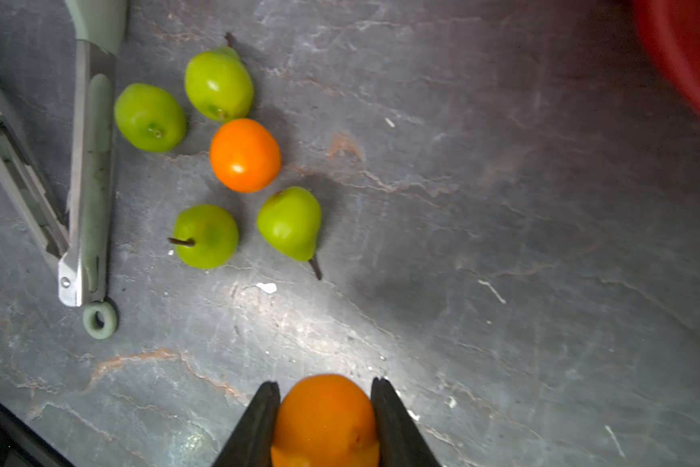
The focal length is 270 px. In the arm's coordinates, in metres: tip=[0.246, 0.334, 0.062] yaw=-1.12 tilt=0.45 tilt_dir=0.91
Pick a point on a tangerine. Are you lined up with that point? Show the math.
Tangerine: pixel (325, 447)
Where the gripper would land: (326, 394)
Offset right in the image ≈ 0.005 m
Offset up in the image ≈ 0.002 m
Image right, in the arm's axes = (cos(yaw), sin(yaw)) = (cos(-1.12), sin(-1.12)) = (0.436, -0.900)
Image up, in the arm's axes = (-sin(yaw), cos(yaw)) = (0.900, 0.436)
Move = offset right × image right + offset up × image up = 0.005 × (0.436, -0.900) + 0.002 × (0.900, 0.436) = (0.004, -0.004) m
Target = tip + move = (0.246, 0.334) + (0.004, -0.004) = (0.250, 0.330) m
Length of the move = √(0.004² + (-0.004)²) = 0.006 m
Lined up (within 0.02 m)? 0.006 < 0.02, so yes
